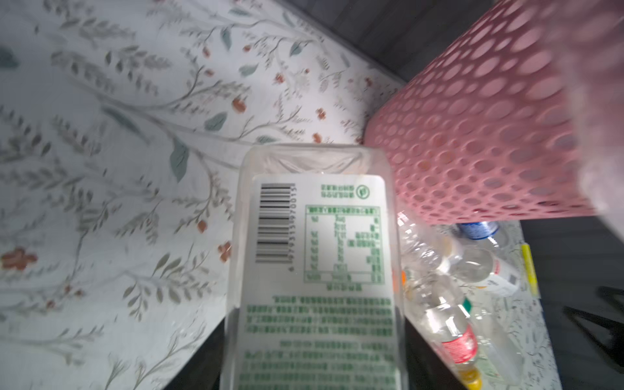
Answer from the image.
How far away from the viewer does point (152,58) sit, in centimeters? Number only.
21.0
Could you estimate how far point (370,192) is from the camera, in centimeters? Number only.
8.1
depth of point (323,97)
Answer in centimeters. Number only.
32.4
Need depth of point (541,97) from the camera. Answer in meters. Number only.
0.169
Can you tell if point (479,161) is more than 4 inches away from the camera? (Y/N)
Y
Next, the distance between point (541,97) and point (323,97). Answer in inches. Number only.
9.2
